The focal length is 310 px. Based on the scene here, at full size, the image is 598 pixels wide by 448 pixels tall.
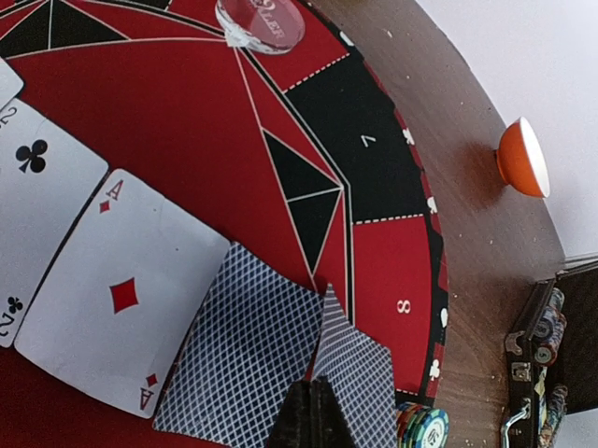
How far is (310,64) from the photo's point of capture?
7.48 inches

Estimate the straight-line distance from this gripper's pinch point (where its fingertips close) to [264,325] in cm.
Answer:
4.7

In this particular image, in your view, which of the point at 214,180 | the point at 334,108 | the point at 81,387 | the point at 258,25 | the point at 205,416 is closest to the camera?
the point at 81,387

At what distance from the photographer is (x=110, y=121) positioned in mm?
112

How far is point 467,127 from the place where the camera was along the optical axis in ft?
1.105

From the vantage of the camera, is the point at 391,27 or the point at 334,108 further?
the point at 391,27

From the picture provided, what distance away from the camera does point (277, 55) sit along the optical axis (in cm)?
17.5

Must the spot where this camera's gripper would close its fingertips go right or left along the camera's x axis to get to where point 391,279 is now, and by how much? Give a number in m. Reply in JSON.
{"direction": "right", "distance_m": 0.052}

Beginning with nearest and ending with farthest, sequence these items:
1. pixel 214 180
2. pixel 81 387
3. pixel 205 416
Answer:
pixel 81 387 < pixel 205 416 < pixel 214 180

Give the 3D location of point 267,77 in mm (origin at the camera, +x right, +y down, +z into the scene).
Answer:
(-24, -91, 167)

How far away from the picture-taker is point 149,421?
0.100m

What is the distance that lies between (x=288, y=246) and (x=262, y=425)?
0.283 ft

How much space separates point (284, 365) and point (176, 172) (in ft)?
0.323

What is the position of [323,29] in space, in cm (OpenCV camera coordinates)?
(1.2, -15.7, 20.7)

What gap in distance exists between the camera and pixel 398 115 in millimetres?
238

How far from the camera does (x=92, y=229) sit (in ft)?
0.337

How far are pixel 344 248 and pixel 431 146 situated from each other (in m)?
0.156

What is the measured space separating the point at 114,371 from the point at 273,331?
71mm

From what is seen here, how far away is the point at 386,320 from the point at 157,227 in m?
0.142

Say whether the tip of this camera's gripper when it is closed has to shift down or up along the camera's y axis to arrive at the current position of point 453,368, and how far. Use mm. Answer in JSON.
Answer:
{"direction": "down", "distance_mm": 62}

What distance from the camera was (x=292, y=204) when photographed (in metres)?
0.162

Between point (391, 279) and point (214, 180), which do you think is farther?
point (391, 279)

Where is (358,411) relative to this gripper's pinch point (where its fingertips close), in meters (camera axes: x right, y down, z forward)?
(0.027, 0.046, 0.060)

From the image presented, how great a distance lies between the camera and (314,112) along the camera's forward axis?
0.183m

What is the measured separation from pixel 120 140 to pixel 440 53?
0.402 metres

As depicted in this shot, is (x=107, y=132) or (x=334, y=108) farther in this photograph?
(x=334, y=108)

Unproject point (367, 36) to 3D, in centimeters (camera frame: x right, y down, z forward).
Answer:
(5.4, -18.0, 24.6)
